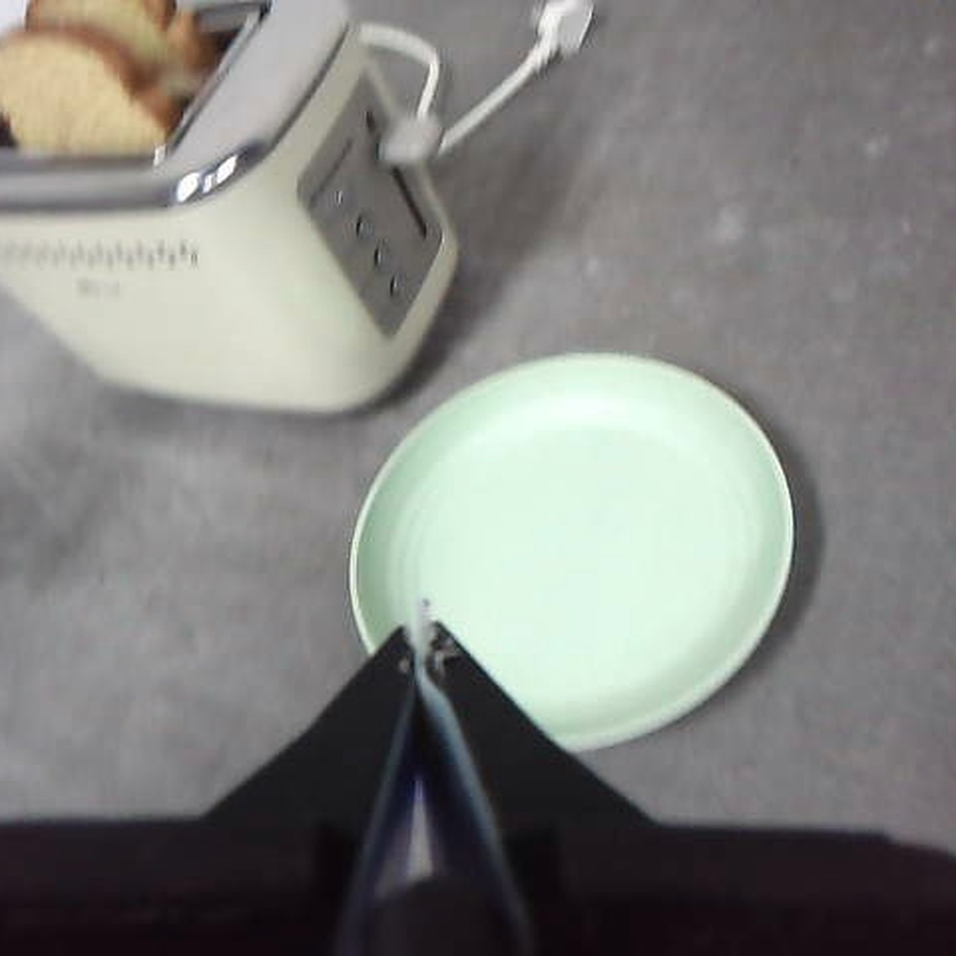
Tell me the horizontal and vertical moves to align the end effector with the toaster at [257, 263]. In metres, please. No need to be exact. 0.07m to the left and 0.01m up to line up with the toaster at [257, 263].
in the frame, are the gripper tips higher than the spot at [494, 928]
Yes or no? Yes.
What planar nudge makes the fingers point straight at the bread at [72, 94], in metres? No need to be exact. Shift 0.16m to the left and 0.09m up.
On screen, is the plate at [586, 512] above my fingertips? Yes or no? Yes.
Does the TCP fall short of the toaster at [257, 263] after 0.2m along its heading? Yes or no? Yes
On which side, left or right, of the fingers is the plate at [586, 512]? Looks like right.
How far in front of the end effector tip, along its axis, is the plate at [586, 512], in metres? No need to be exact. 0.27m.
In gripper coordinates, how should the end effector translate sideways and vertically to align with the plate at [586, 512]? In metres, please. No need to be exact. To center the plate at [586, 512] on the tool axis, the gripper moves 0.08m to the right and 0.10m down.
